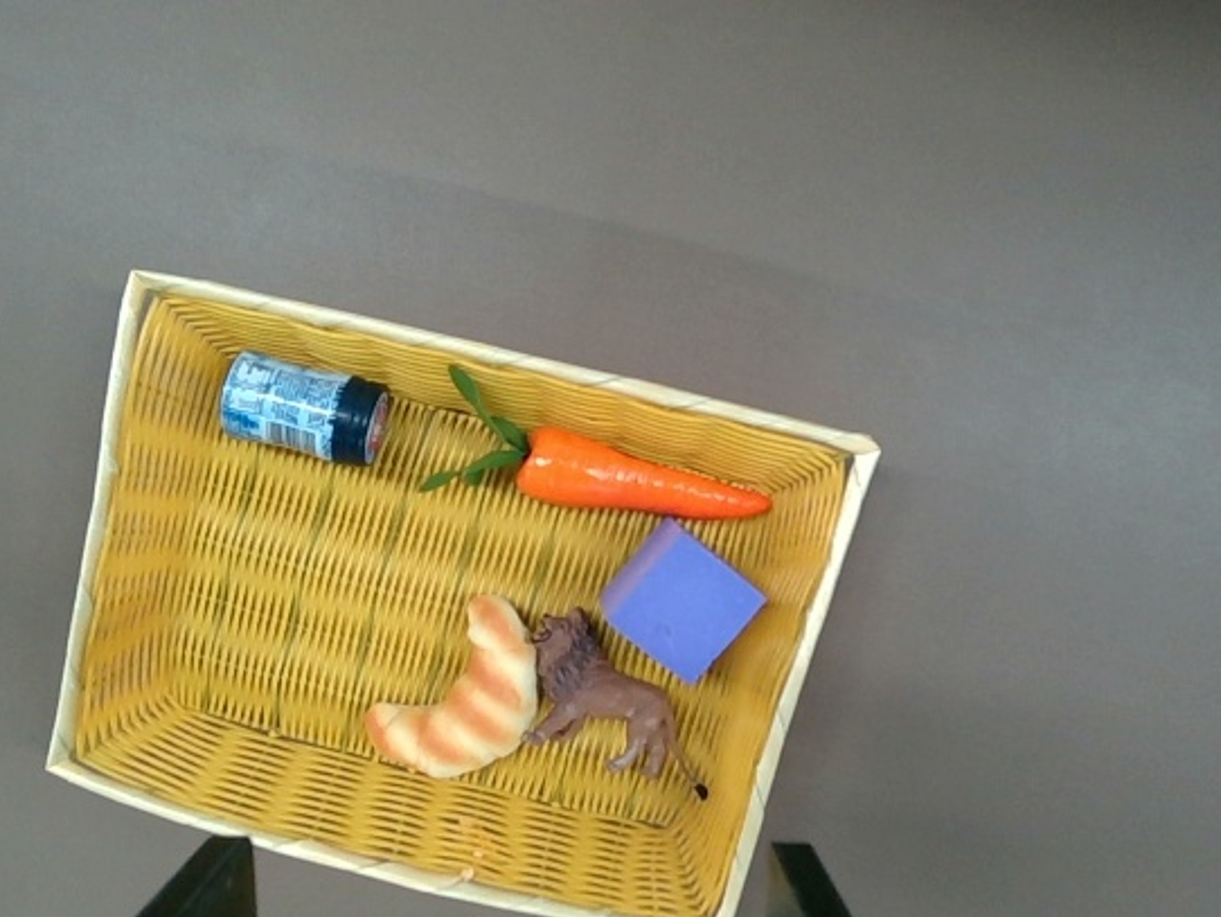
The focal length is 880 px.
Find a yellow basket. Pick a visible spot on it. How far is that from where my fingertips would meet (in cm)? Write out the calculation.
Where the fingertips would meet: at (520, 861), depth ≈ 16.4 cm
Yellow basket: at (97, 562), depth ≈ 46.2 cm
Forward = object depth - fingertip depth = 46.2 - 16.4 = 29.8 cm
Right of the fingertips ≈ -24.5 cm
Down from the fingertips ≈ -5.0 cm
Distance = sqrt(forward^2 + right^2 + down^2) = sqrt(29.8^2 + (-24.5)^2 + (-5.0)^2) = 38.9 cm
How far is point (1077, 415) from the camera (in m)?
0.51
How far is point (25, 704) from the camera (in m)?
0.54
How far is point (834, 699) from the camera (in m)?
0.53
